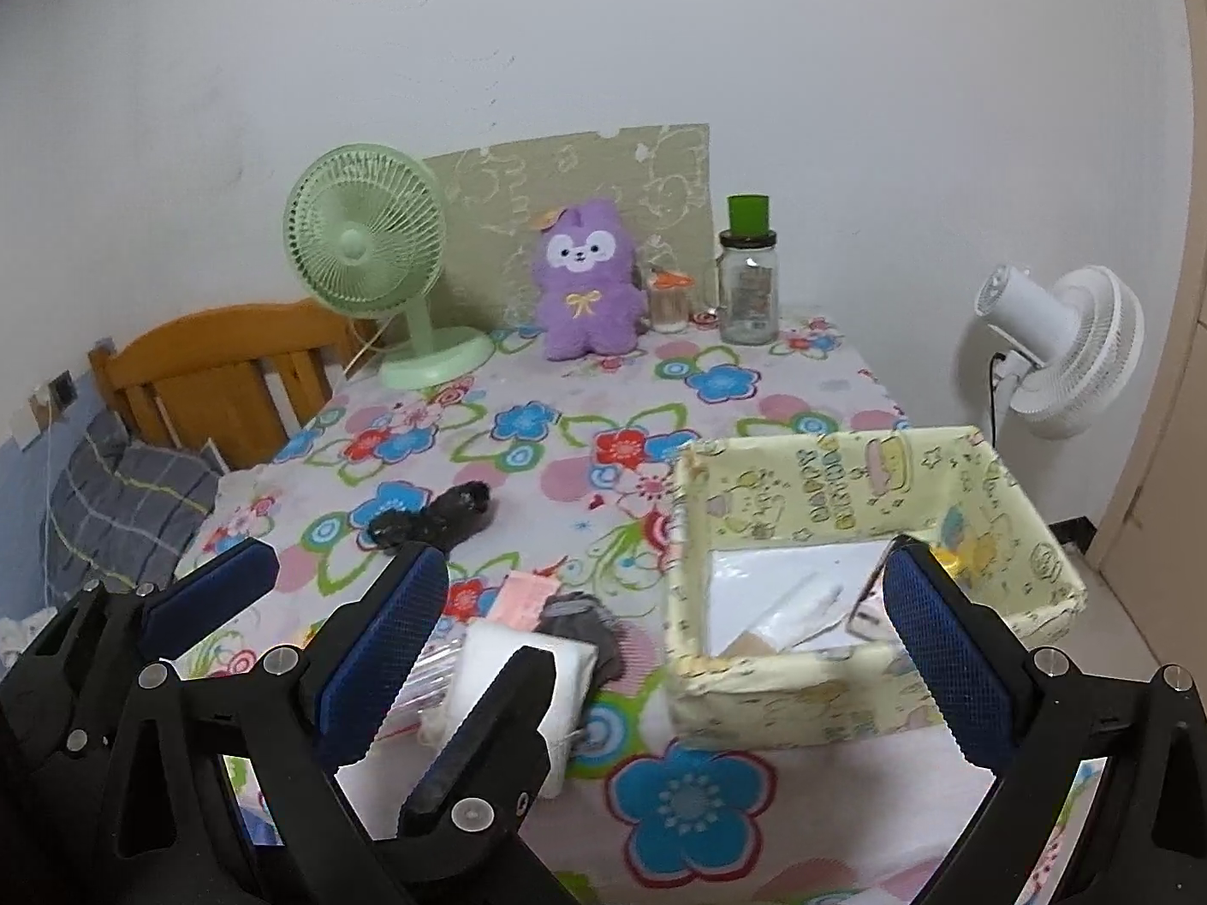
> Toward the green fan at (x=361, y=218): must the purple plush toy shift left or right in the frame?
Left
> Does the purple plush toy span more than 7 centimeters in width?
Yes
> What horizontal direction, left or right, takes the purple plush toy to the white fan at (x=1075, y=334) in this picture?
Right
